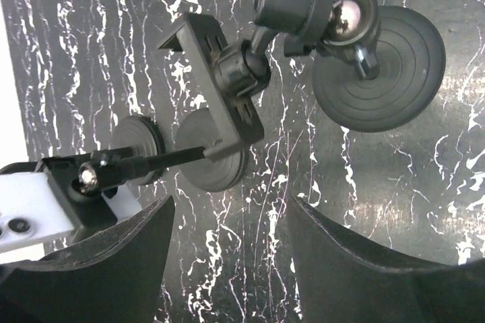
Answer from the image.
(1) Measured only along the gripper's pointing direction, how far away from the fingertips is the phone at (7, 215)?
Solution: Approximately 0.03 metres.
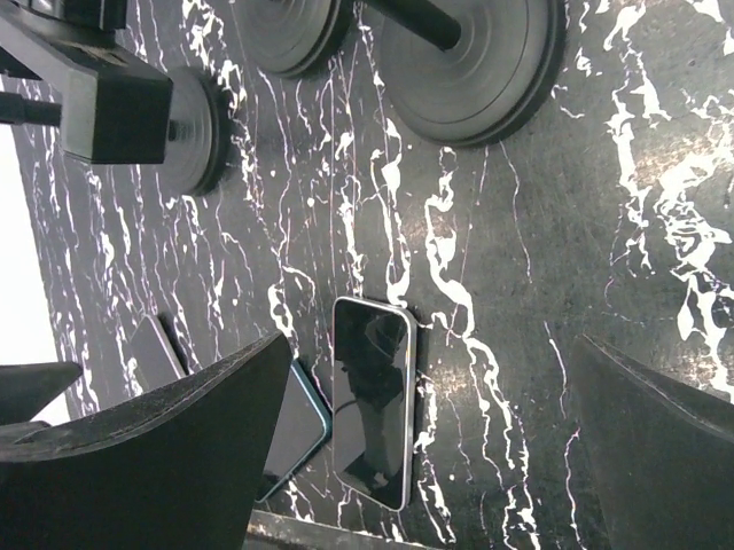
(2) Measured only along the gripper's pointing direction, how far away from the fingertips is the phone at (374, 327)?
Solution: Approximately 0.11 metres.
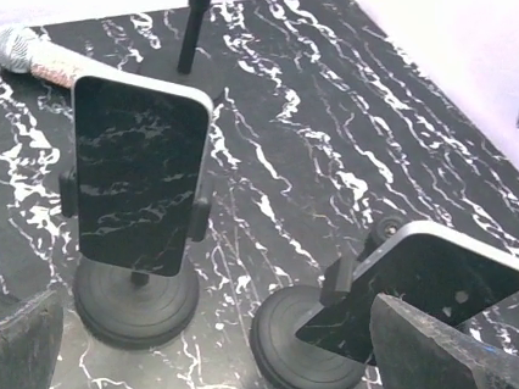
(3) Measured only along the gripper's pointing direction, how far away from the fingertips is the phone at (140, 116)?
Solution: Approximately 0.14 metres.
